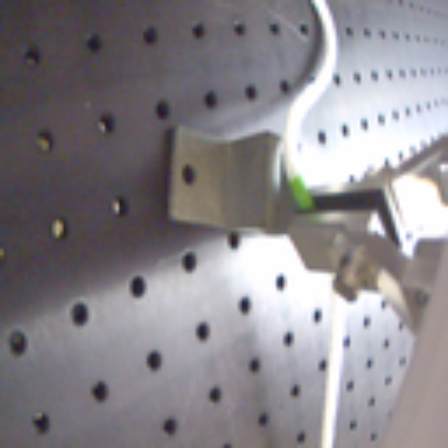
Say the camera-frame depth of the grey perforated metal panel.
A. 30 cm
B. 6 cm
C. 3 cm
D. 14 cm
D
